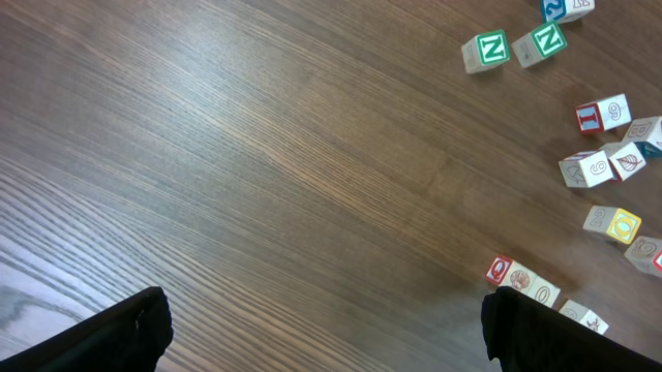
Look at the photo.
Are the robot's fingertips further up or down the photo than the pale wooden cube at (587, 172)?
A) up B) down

B

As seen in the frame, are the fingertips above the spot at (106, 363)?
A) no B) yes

B

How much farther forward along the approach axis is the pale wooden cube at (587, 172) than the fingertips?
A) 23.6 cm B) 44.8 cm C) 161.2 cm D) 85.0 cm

A

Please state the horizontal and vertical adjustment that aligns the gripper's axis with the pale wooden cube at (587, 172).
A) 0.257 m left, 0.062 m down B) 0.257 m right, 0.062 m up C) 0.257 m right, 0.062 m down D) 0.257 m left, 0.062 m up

C

